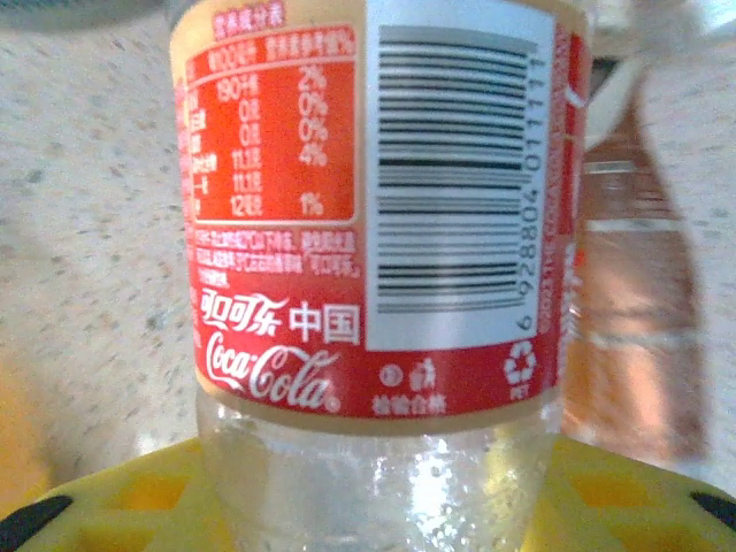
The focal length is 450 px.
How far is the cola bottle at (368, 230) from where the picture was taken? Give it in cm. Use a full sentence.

The depth of the cola bottle at (368, 230) is 5.3 cm.

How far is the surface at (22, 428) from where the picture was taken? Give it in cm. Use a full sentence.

The depth of the surface at (22, 428) is 16.1 cm.

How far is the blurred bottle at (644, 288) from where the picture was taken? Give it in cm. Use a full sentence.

The depth of the blurred bottle at (644, 288) is 11.9 cm.

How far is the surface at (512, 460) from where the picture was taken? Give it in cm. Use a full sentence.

The depth of the surface at (512, 460) is 6.2 cm.

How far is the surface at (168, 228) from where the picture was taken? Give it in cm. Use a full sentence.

The depth of the surface at (168, 228) is 16.0 cm.

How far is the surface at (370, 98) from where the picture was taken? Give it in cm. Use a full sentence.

The depth of the surface at (370, 98) is 5.1 cm.

